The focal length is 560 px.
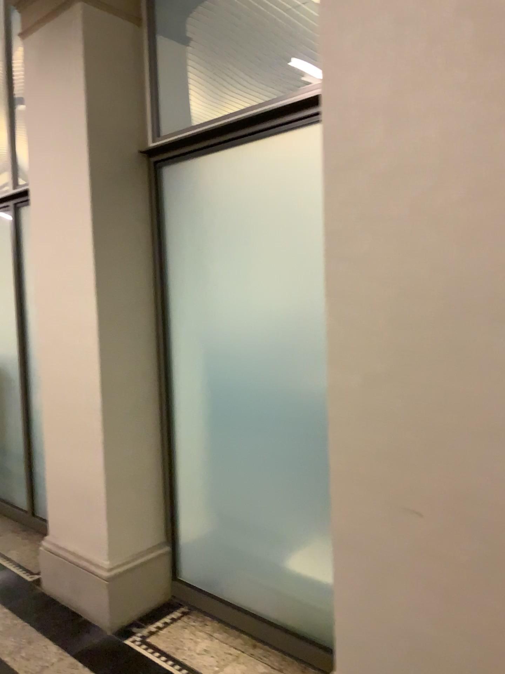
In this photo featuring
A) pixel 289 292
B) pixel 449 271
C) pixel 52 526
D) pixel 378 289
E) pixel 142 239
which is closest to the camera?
pixel 449 271

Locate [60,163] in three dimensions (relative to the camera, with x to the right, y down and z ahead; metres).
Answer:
(-0.88, -0.76, 2.58)

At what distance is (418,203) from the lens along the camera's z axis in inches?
57.7

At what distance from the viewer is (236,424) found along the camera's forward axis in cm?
246

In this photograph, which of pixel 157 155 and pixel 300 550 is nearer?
pixel 300 550

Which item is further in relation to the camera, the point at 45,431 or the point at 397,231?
the point at 45,431

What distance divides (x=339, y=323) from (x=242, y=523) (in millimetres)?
1225

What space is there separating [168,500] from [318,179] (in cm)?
174

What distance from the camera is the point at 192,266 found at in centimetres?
257

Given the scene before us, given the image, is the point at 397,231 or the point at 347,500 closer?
the point at 397,231

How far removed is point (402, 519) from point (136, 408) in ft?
4.98

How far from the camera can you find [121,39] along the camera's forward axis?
2.59 meters

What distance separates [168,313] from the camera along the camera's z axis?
2.74 metres

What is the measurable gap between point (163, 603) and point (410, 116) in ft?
7.99

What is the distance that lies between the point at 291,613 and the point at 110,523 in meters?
0.89

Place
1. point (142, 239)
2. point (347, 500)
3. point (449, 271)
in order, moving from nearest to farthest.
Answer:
point (449, 271), point (347, 500), point (142, 239)

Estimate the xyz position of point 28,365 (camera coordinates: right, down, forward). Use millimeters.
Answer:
(-1456, 238, 3666)

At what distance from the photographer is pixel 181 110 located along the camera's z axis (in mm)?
2531

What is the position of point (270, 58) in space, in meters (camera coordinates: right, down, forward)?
(0.08, -1.06, 2.19)

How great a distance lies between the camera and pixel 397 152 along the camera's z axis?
1.49 metres

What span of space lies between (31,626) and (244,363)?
5.12 ft

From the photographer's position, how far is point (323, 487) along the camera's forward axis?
7.05 ft

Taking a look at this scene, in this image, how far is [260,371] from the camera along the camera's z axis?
2.35 m
